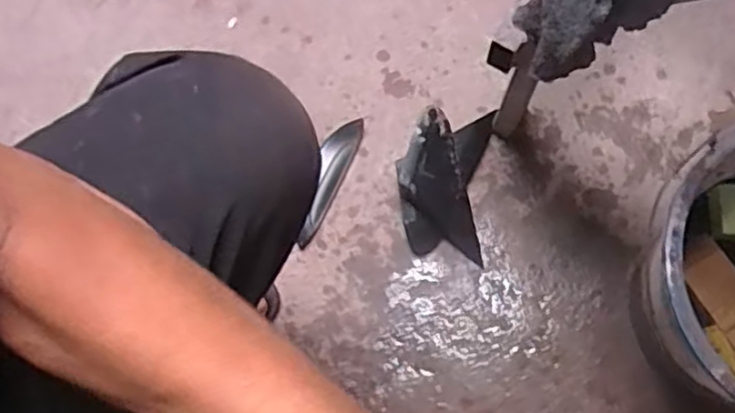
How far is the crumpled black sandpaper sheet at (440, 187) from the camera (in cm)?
77.1
